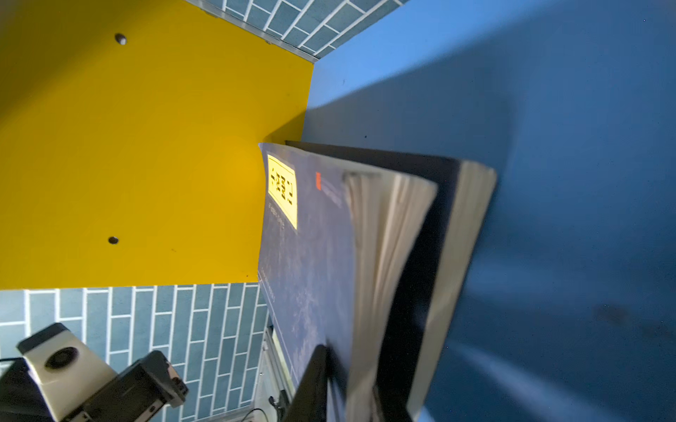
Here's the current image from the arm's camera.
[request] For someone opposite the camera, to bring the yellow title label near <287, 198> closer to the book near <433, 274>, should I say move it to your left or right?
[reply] left
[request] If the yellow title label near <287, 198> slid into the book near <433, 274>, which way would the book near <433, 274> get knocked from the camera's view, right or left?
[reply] right
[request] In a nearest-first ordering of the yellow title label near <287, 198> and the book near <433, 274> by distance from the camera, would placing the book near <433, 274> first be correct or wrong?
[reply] correct
